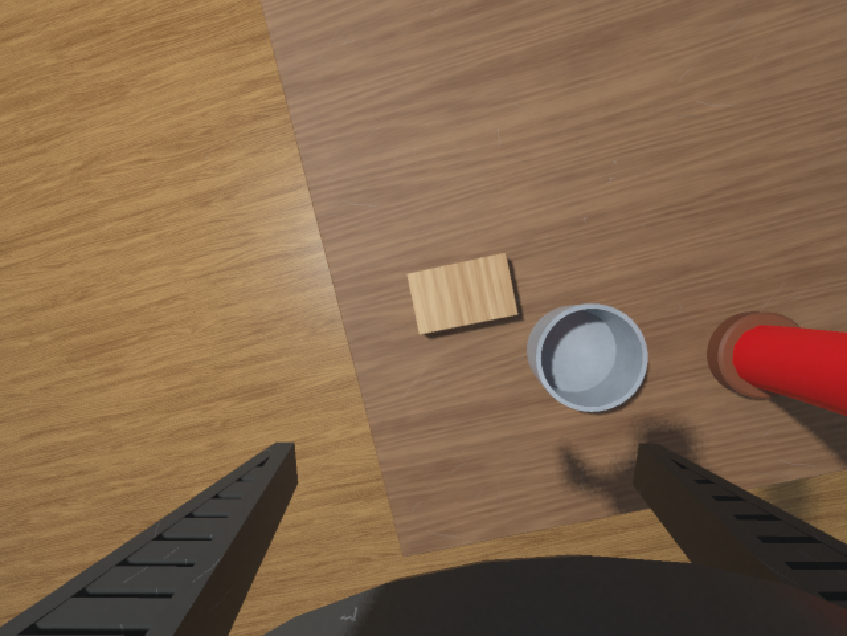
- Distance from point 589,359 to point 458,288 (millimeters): 164
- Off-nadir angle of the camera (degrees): 5
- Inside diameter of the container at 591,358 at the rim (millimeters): 94
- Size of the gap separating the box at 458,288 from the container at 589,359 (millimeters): 24
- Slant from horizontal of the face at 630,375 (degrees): 87
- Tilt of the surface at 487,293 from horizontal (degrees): 0
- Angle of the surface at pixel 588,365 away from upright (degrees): 90
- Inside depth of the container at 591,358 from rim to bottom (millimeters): 53
